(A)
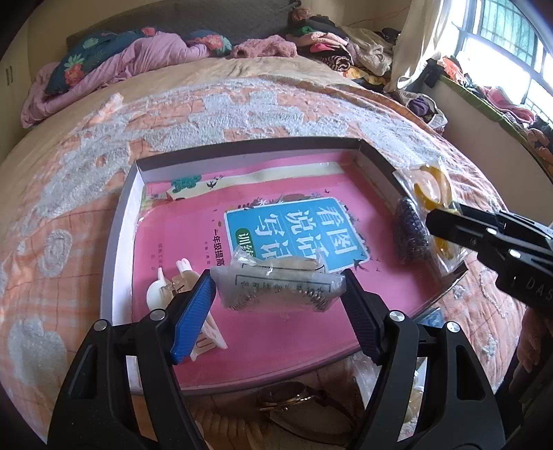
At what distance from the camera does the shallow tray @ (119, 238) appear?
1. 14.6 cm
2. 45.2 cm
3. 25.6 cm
1. 14.6 cm
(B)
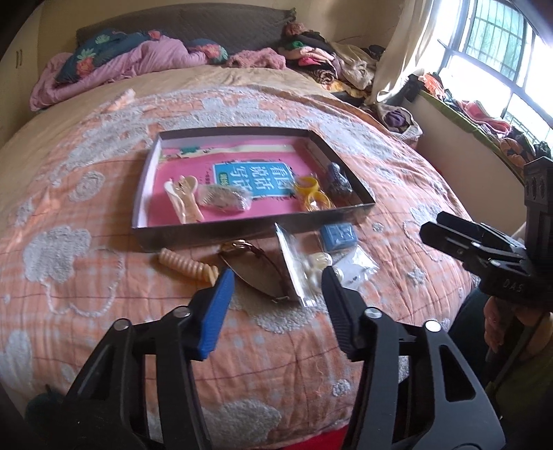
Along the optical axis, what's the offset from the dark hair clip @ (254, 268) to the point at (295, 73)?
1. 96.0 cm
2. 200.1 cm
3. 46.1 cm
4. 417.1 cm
1. 96.0 cm
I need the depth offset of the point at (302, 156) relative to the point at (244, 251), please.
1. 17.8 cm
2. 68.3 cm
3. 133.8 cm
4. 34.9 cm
1. 17.8 cm
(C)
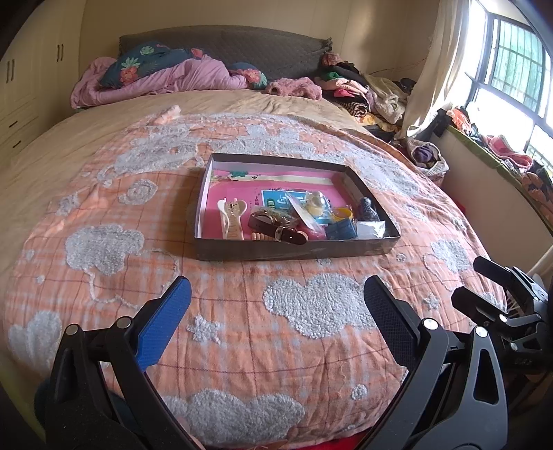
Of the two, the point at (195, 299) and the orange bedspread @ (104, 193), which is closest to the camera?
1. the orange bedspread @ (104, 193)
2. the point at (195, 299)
2. the point at (195, 299)
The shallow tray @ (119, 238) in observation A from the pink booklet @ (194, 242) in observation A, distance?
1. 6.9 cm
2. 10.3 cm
1. 6.9 cm
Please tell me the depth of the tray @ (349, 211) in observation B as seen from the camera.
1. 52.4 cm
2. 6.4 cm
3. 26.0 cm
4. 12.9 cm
3. 26.0 cm
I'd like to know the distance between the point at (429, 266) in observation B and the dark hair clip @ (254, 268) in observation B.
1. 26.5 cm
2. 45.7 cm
1. 26.5 cm
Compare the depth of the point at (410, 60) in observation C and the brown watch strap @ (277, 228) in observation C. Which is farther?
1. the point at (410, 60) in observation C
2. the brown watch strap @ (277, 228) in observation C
1. the point at (410, 60) in observation C
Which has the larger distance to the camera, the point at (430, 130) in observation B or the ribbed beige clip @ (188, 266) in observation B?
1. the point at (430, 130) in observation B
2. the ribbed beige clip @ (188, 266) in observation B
1. the point at (430, 130) in observation B
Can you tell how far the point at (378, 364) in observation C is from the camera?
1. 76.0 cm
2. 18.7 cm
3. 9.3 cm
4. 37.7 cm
2. 18.7 cm
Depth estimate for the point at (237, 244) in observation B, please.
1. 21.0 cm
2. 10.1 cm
1. 21.0 cm
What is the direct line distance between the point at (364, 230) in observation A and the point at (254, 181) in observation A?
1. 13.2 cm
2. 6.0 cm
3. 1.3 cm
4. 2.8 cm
1. 13.2 cm
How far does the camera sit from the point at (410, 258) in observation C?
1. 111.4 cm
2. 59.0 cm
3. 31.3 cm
3. 31.3 cm
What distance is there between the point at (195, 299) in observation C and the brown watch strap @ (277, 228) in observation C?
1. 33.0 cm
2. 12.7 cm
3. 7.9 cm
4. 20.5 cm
2. 12.7 cm
